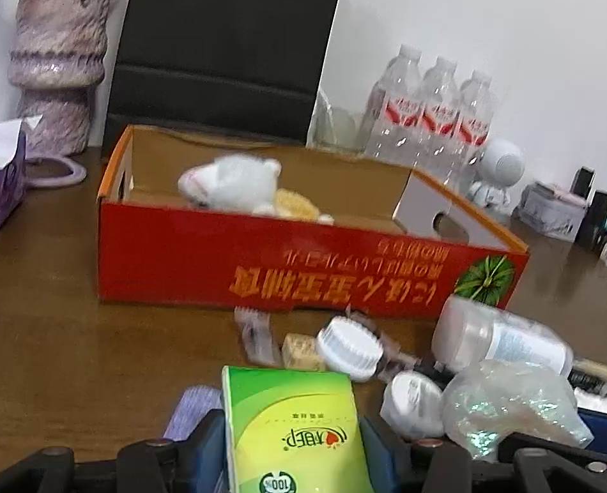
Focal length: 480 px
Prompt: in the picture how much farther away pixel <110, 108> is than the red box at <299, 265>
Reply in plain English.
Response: Along the optical axis, pixel <110, 108> is offset behind the red box at <299, 265> by 22.6 cm.

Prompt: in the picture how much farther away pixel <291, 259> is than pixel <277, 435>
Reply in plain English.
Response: Along the optical axis, pixel <291, 259> is offset behind pixel <277, 435> by 17.2 cm.

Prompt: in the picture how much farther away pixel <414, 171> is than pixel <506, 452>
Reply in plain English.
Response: Along the optical axis, pixel <414, 171> is offset behind pixel <506, 452> by 38.5 cm.

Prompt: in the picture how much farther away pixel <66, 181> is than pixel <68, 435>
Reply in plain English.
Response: Along the optical axis, pixel <66, 181> is offset behind pixel <68, 435> by 27.9 cm.

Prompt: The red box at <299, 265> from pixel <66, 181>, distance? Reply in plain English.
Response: The vector from the red box at <299, 265> to pixel <66, 181> has a length of 30.7 cm.

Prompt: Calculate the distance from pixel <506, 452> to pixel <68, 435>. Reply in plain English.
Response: Pixel <68, 435> lies at a distance from pixel <506, 452> of about 19.1 cm.

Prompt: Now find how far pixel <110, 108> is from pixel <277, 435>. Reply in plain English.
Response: The estimated distance from pixel <110, 108> to pixel <277, 435> is 51.7 cm.

